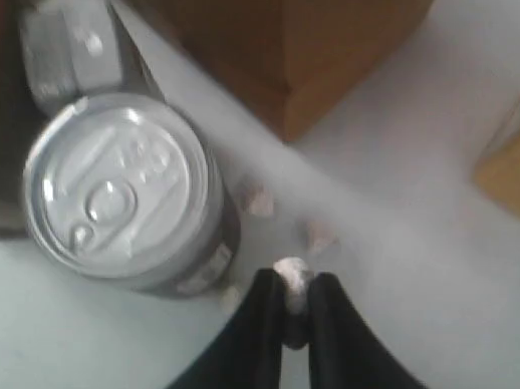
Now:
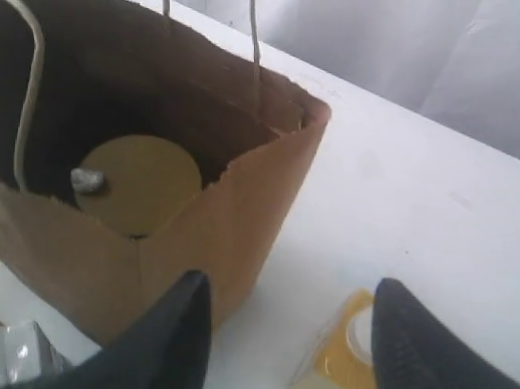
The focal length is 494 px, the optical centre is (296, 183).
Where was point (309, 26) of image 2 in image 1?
out of view
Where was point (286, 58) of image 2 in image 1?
out of view
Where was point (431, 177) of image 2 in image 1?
out of view
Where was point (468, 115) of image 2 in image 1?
out of view
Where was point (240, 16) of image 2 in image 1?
out of view
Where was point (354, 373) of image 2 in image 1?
out of view
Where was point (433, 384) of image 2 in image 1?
on the gripper
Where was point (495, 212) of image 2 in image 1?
out of view
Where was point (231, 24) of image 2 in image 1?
out of view
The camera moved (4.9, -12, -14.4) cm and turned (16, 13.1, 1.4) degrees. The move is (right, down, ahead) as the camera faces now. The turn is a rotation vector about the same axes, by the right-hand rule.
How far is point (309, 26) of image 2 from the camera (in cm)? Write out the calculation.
In image 1: out of view, so can't triangulate
Depth by eye ≈ 74.6 cm
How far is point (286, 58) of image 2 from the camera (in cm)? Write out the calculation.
In image 1: out of view, so can't triangulate
Depth by eye ≈ 73.8 cm
